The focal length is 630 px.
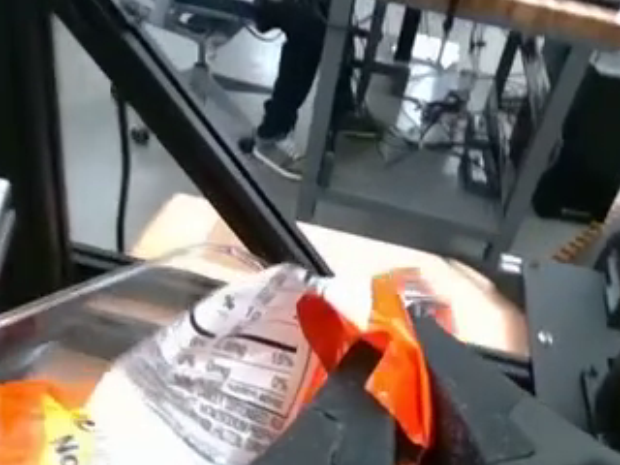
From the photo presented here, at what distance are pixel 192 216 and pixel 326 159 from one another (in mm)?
1346

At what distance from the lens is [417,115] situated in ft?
7.756

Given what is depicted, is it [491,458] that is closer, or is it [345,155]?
[491,458]

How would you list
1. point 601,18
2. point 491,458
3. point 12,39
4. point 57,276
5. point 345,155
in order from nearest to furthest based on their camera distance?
point 491,458 < point 12,39 < point 57,276 < point 601,18 < point 345,155

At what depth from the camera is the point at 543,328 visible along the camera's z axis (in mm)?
410

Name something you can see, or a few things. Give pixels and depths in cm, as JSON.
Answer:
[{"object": "orange noodle packet", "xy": [398, 372], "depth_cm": 8.5}]

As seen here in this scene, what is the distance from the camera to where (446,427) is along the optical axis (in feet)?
0.239

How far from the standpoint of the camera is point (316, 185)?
6.062 ft

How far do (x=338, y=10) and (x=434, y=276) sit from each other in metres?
1.191

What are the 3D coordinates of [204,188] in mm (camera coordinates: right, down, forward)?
(-50, -21, 303)

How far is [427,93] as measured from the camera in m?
2.523

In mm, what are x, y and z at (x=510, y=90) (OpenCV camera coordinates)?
(824, -583, 2576)

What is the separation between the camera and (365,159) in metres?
2.095

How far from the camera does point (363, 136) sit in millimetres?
2212

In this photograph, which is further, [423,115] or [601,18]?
[423,115]

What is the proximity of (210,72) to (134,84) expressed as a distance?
214.5 centimetres

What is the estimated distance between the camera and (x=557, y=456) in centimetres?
6.2

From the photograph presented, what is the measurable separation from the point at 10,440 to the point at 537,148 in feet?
5.359
